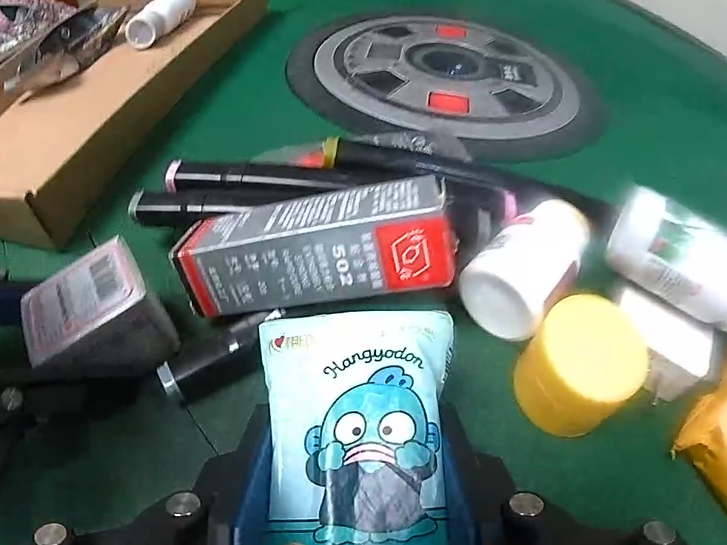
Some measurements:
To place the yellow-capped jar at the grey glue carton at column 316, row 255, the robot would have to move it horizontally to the left in the image.
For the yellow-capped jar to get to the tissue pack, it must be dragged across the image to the left.
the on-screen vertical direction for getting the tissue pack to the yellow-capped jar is up
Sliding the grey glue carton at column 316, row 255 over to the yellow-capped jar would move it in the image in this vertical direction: down.
